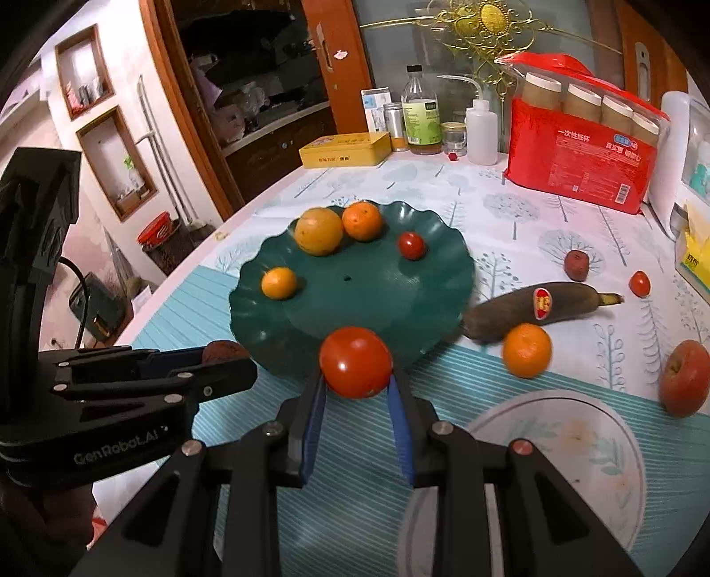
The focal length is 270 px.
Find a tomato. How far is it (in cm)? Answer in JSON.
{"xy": [353, 359], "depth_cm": 11.2}
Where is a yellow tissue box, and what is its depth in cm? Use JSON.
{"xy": [360, 149], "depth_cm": 46.4}
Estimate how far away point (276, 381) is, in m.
0.217
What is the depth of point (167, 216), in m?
1.014
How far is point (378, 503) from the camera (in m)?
0.141
